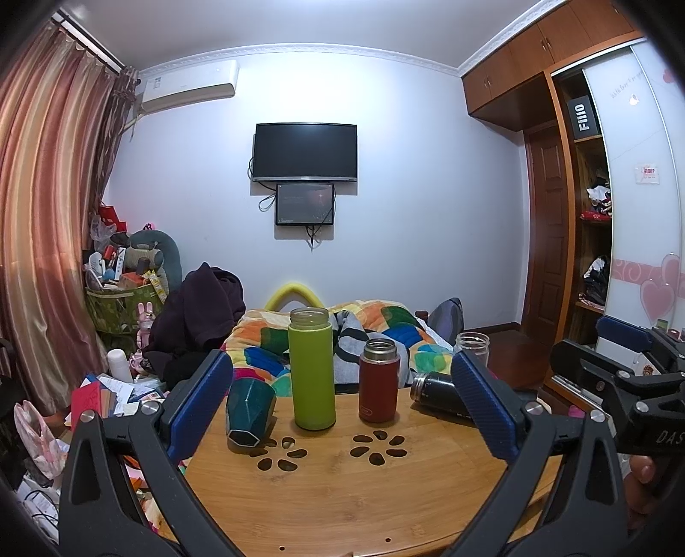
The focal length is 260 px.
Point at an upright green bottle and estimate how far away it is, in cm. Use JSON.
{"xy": [311, 369], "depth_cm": 33.9}
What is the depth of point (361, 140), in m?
1.806
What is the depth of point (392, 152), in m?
1.858
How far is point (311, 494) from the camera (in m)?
0.218
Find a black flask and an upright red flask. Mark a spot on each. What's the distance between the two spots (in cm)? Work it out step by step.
Black flask: pixel (437, 392), depth ~ 36.8 cm
Upright red flask: pixel (379, 381), depth ~ 35.6 cm
Offset in the image plane ~ 10.1 cm
Depth offset = 36.8 - 35.6 = 1.2 cm
Distance = sqrt(offset in the image plane**2 + depth offset**2) = sqrt(10.1**2 + 1.2**2) = 10.2 cm
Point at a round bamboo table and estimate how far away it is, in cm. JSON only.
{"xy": [343, 493], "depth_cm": 22.0}
